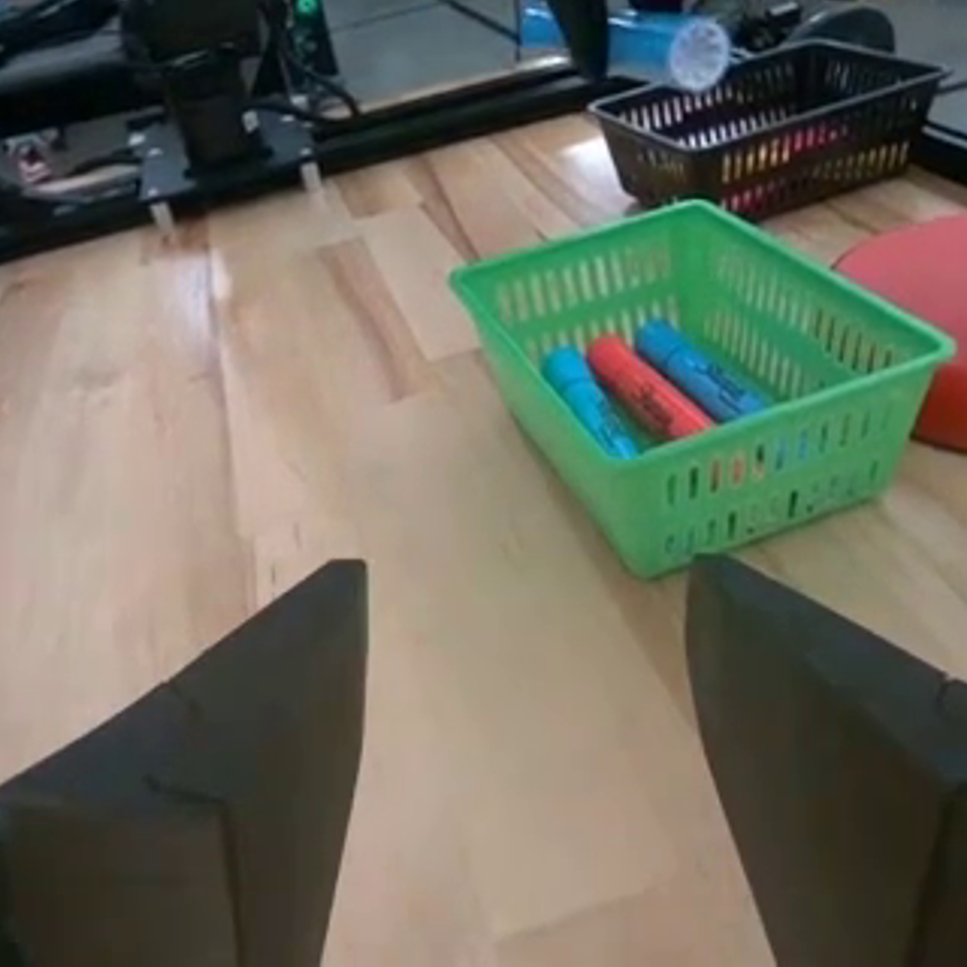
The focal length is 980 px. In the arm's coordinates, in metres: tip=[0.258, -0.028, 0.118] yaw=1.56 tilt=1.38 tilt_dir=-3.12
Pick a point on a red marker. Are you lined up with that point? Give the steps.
Red marker: pixel (648, 394)
Where the gripper would land, going straight down: below the picture
Gap right in the picture ≈ 0.046 m
Gap up in the picture ≈ 0.232 m
Picture right, in the arm's axes = (cos(yaw), sin(yaw)) = (cos(1.56), sin(1.56)) = (0.011, 1.000)
Picture up, in the arm's axes = (-sin(yaw), cos(yaw)) = (-1.000, 0.011)
Move = gap right × picture right + gap up × picture up = 0.046 × (0.011, 1.000) + 0.232 × (-1.000, 0.011) = (-0.231, 0.049) m
New position = tip + move = (0.258, -0.028) + (-0.231, 0.049) = (0.027, 0.021) m
Distance to move = √((-0.231)² + 0.049²) = 0.236 m
Lined up (within 0.02 m)? 0.236 ≥ 0.02, so no
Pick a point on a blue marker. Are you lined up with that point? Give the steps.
Blue marker: pixel (714, 391)
Where the gripper would land, going straight down: below the picture
Gap right in the picture ≈ 0.069 m
Gap up in the picture ≈ 0.225 m
Picture right, in the arm's axes = (cos(yaw), sin(yaw)) = (cos(1.56), sin(1.56)) = (0.011, 1.000)
Picture up, in the arm's axes = (-sin(yaw), cos(yaw)) = (-1.000, 0.011)
Move = gap right × picture right + gap up × picture up = 0.069 × (0.011, 1.000) + 0.225 × (-1.000, 0.011) = (-0.224, 0.071) m
New position = tip + move = (0.258, -0.028) + (-0.224, 0.071) = (0.034, 0.043) m
Distance to move = √((-0.224)² + 0.071²) = 0.235 m
Lined up (within 0.02 m)? 0.235 ≥ 0.02, so no
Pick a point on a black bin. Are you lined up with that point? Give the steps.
Black bin: pixel (796, 134)
Where the gripper would land, going straight down: below the picture
Gap right in the picture ≈ 0.153 m
Gap up in the picture ≈ 0.408 m
Picture right, in the arm's axes = (cos(yaw), sin(yaw)) = (cos(1.56), sin(1.56)) = (0.011, 1.000)
Picture up, in the arm's axes = (-sin(yaw), cos(yaw)) = (-1.000, 0.011)
Move = gap right × picture right + gap up × picture up = 0.153 × (0.011, 1.000) + 0.408 × (-1.000, 0.011) = (-0.406, 0.157) m
New position = tip + move = (0.258, -0.028) + (-0.406, 0.157) = (-0.148, 0.129) m
Distance to move = √((-0.406)² + 0.157²) = 0.435 m
Lined up (within 0.02 m)? 0.435 ≥ 0.02, so no
